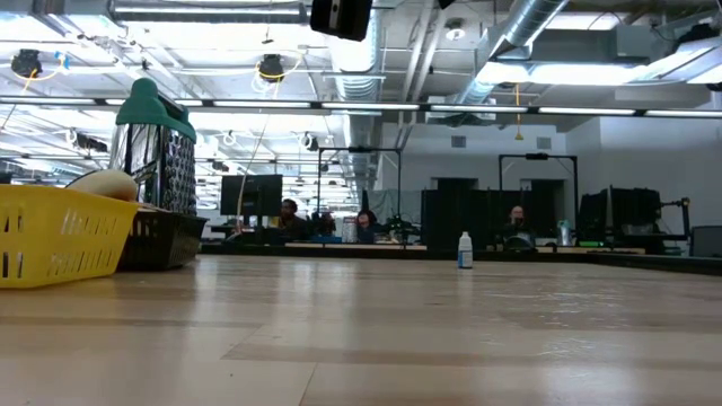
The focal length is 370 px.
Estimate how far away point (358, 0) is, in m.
0.273
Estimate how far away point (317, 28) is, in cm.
30.8
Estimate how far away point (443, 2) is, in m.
0.363
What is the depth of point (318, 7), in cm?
31.5
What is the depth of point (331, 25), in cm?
30.4
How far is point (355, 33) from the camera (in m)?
0.285
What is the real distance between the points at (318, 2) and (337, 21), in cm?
3.1
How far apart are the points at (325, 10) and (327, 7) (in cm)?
0.4
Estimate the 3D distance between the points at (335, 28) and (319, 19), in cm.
3.5
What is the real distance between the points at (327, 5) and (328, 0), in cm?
0.4
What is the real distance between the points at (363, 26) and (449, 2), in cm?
12.6
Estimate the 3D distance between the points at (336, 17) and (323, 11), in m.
0.030
